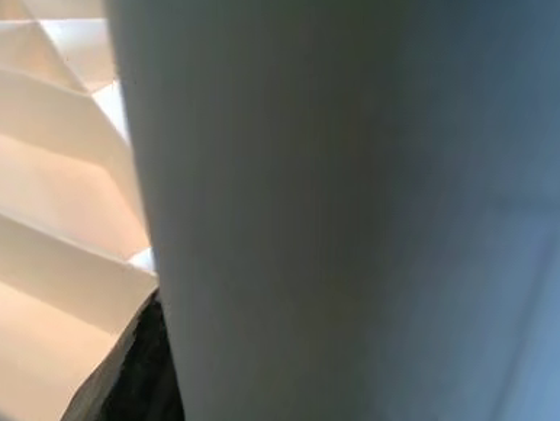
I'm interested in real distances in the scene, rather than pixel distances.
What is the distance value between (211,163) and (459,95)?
0.022m

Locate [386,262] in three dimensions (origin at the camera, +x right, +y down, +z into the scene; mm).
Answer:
(9, 4, 49)

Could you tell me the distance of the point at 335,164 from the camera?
1.84 inches

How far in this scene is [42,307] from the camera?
0.157 metres

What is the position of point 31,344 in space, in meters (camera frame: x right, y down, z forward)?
(-0.062, 0.034, 0.149)

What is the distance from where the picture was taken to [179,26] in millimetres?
49

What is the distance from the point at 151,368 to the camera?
6.3cm

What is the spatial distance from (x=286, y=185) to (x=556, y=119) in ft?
0.071

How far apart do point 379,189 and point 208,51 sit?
0.059ft

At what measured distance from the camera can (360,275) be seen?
0.165 feet

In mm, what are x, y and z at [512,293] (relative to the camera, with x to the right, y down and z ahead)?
(20, 7, 50)

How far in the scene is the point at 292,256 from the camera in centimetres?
5.2

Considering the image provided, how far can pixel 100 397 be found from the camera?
0.062 m

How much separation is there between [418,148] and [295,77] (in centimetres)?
1.1

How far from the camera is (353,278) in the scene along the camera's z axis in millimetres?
50

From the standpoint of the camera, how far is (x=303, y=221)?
5.0cm
